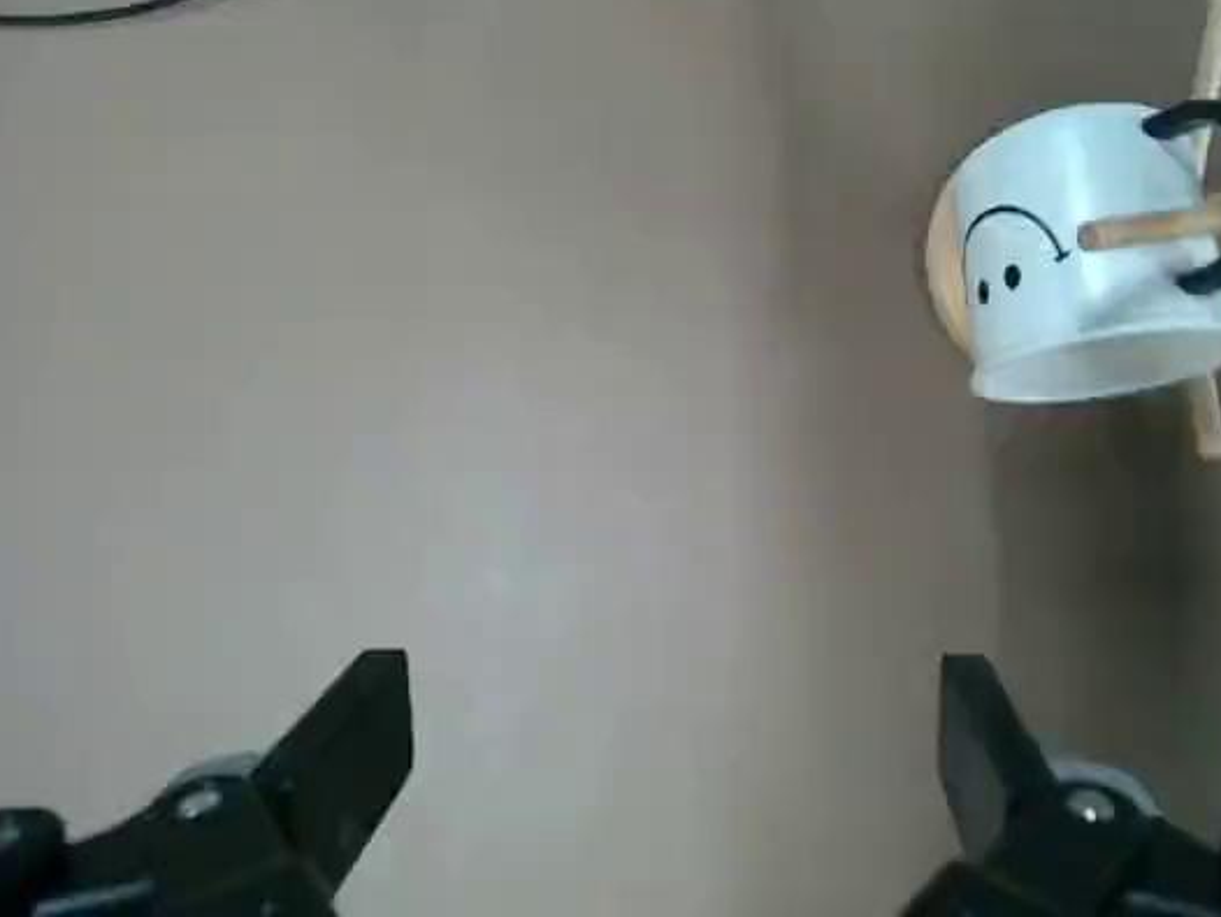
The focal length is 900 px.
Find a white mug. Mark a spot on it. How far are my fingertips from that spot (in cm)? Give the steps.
Where the fingertips would meet: at (680, 665), depth: about 15.6 cm
White mug: at (1073, 323), depth: about 29.3 cm
Forward = object depth - fingertip depth = 29.3 - 15.6 = 13.7 cm
Right of the fingertips: about 12.1 cm
Down from the fingertips: about -6.7 cm
Straight-line distance = sqrt(forward^2 + right^2 + down^2) = sqrt(13.7^2 + 12.1^2 + (-6.7)^2) = 19.5 cm
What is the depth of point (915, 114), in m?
0.499
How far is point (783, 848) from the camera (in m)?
0.520
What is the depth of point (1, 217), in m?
0.493
